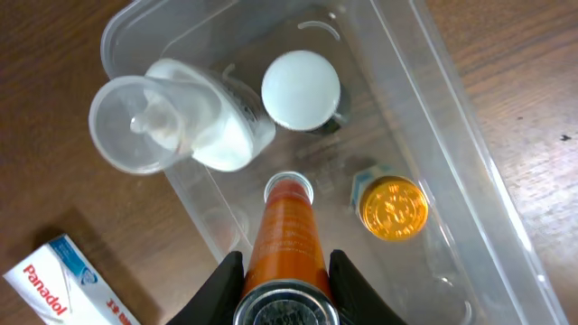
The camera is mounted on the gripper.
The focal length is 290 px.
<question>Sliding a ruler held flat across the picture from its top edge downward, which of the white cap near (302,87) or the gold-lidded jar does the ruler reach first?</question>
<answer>The white cap</answer>
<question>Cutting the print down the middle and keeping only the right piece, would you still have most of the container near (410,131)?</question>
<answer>Yes</answer>
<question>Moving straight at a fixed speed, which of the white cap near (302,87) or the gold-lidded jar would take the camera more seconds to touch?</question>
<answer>The gold-lidded jar</answer>
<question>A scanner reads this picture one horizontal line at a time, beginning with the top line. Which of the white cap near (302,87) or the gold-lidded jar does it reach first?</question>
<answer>The white cap</answer>
